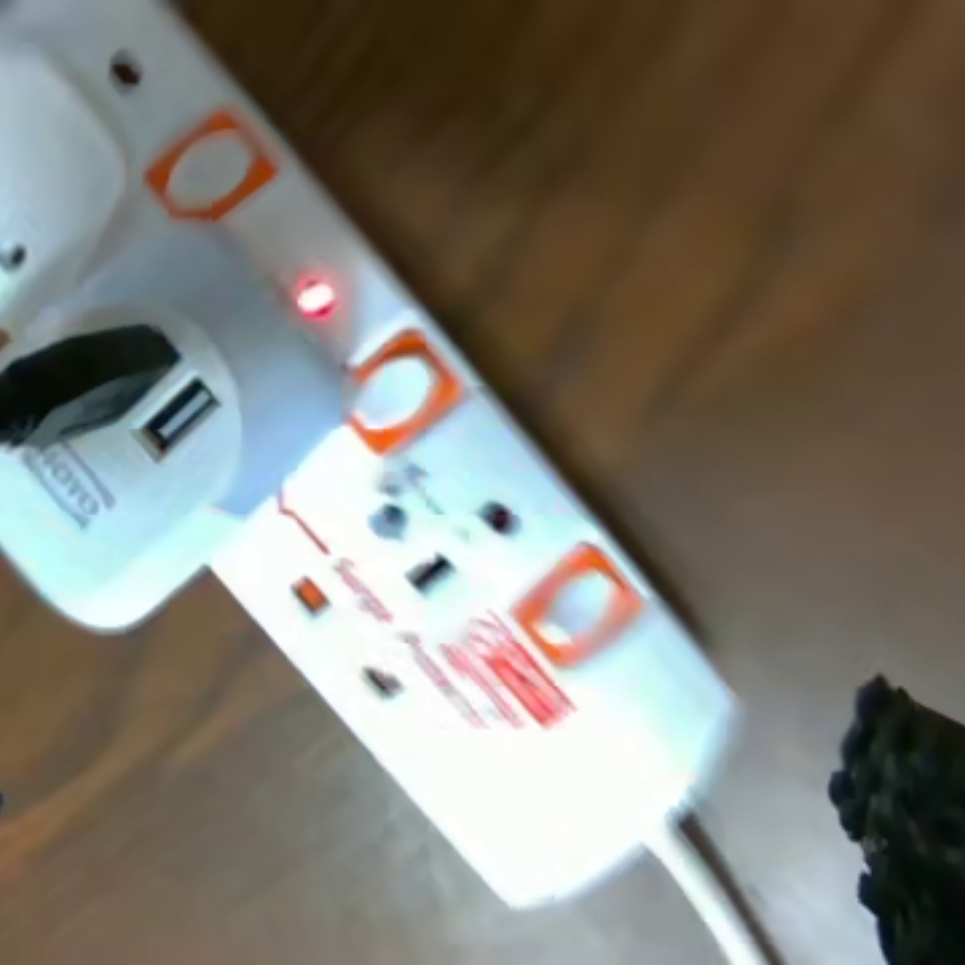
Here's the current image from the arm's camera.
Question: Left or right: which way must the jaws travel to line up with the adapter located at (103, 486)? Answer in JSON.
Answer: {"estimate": "left"}

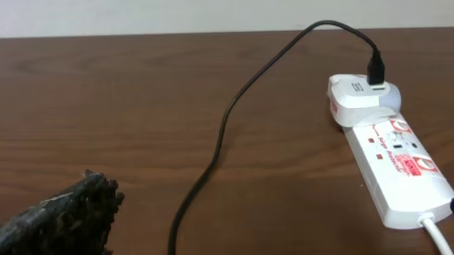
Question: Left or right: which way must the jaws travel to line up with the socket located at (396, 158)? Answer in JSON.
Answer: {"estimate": "right"}

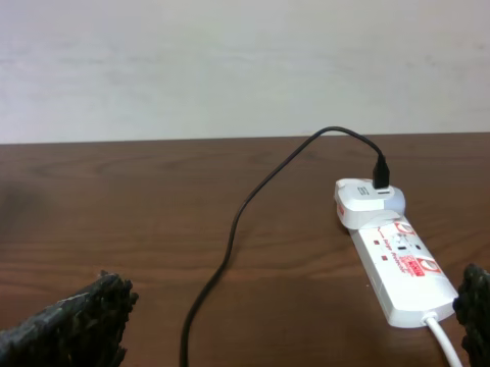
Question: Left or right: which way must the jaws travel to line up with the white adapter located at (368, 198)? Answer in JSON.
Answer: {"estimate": "right"}

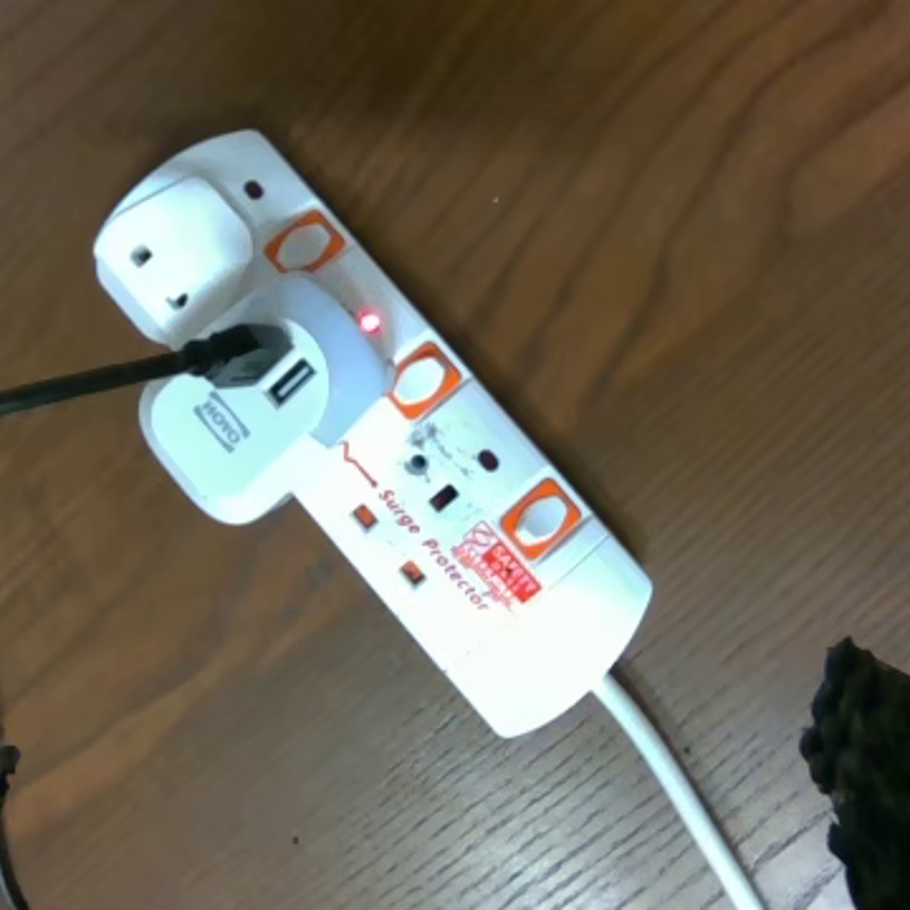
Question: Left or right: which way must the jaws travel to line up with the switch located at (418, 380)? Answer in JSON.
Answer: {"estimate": "right"}

